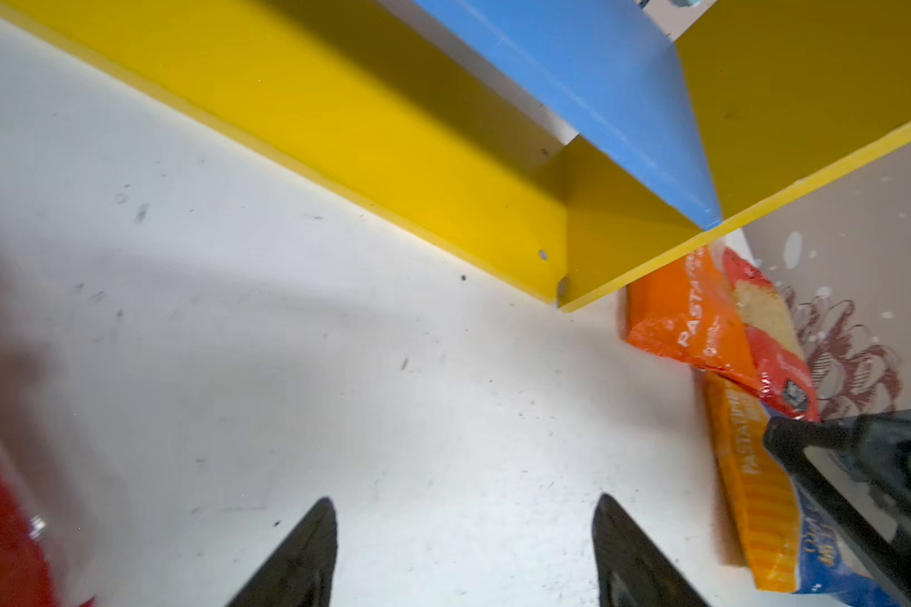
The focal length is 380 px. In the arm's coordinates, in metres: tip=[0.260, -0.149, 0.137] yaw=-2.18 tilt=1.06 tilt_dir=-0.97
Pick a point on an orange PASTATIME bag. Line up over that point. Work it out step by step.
Orange PASTATIME bag: at (684, 321)
Where the gripper would land: (321, 514)
Gap right in the image ~ 0.333 m
Gap up in the image ~ 0.162 m
Image right, in the arm's axes = (cos(yaw), sin(yaw)) = (cos(-2.18), sin(-2.18)) = (-0.572, -0.820)
Image up, in the arm's axes = (-sin(yaw), cos(yaw)) = (0.820, -0.572)
Move = gap right * image right + gap up * image up = 0.333 * (-0.572, -0.820) + 0.162 * (0.820, -0.572) = (-0.058, -0.366) m
Goal = tip + move = (0.260, -0.149) + (-0.058, -0.366) = (0.202, -0.515) m
Distance to move = sqrt((-0.058)**2 + (-0.366)**2) = 0.371 m
Lined up to begin with (within 0.02 m)? 0.371 >= 0.02, so no
